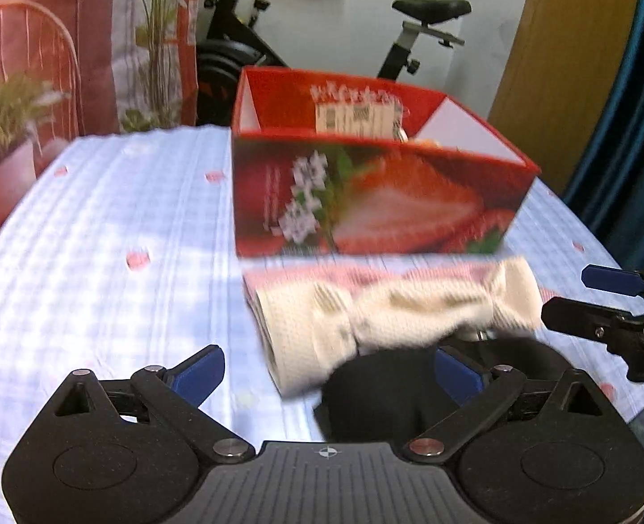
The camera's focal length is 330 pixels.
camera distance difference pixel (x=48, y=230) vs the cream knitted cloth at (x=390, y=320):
62 millimeters
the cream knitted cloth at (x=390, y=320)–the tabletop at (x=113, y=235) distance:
289 millimeters
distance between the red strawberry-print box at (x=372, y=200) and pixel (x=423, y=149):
63 millimeters
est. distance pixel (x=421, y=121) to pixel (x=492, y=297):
313 millimeters
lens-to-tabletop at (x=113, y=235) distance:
305 millimeters
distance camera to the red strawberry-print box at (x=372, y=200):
283 millimeters
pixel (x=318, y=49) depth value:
1120 millimeters
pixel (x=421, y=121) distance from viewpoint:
461 millimeters
